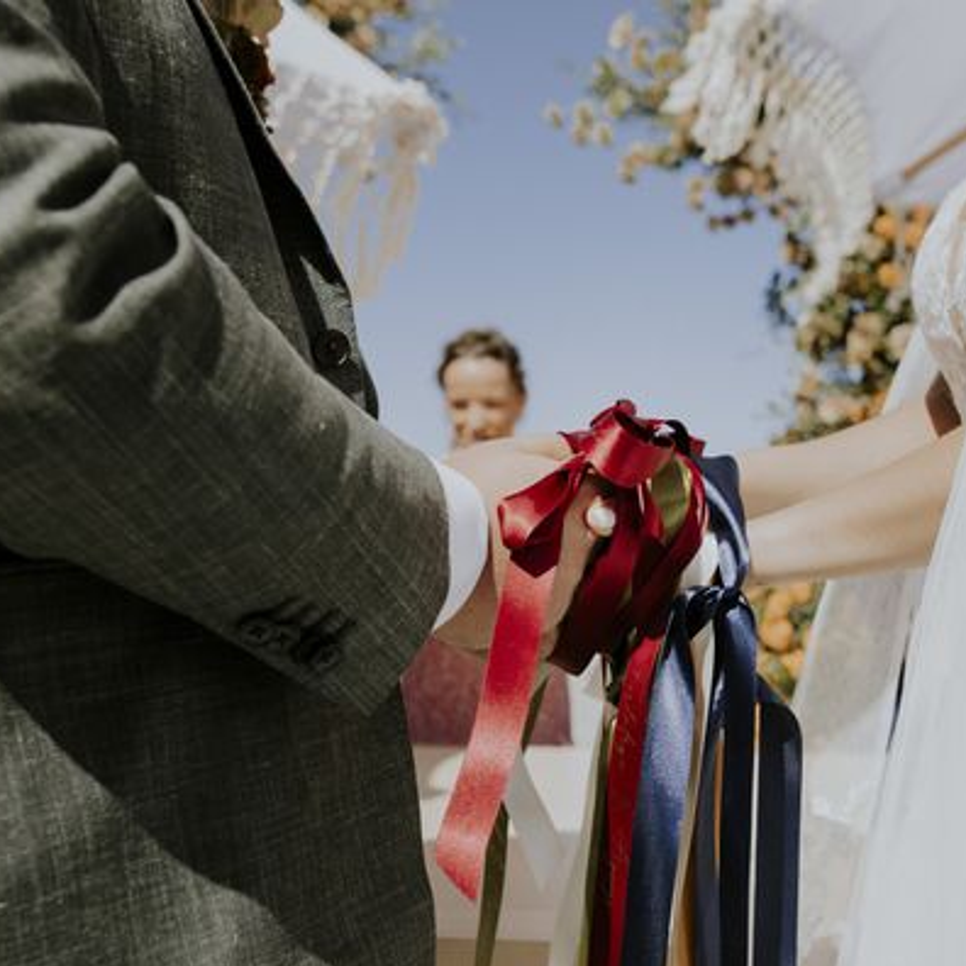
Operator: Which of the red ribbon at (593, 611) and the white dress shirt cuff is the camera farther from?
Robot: the red ribbon
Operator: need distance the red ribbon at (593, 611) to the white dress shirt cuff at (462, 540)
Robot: 12.2 centimetres
